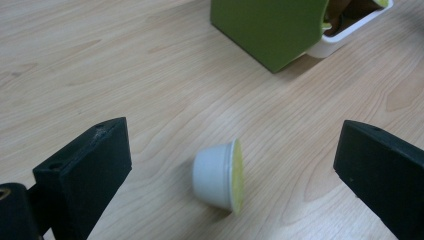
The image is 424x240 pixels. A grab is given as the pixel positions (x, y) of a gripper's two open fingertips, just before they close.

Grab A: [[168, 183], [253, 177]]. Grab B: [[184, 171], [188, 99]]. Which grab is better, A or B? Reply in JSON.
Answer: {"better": "A", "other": "finger_hits_object"}

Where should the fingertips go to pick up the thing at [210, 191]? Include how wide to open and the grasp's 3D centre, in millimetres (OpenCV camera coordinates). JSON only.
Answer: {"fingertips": [[176, 184], [246, 182]], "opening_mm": 51, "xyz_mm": [0, 46, 158]}

